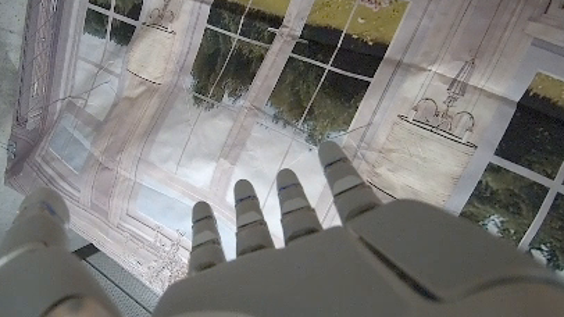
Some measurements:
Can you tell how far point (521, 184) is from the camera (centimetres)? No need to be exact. 53
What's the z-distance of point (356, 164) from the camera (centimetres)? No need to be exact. 54
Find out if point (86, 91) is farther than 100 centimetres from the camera no
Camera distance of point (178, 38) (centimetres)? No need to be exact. 65
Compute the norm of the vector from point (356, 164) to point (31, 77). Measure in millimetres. 897
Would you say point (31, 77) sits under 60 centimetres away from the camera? no
